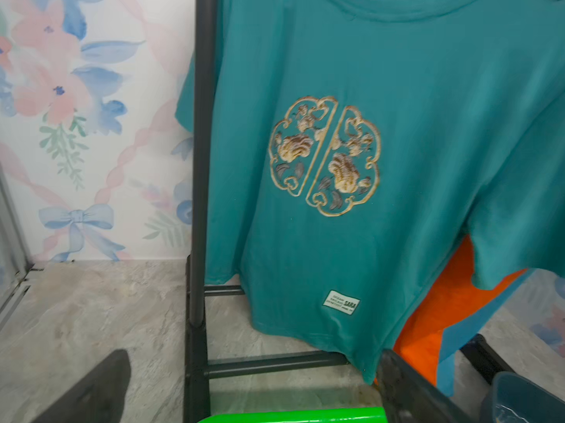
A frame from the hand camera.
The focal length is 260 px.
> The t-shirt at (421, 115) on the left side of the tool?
No.
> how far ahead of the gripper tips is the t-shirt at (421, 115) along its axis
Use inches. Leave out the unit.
8.9
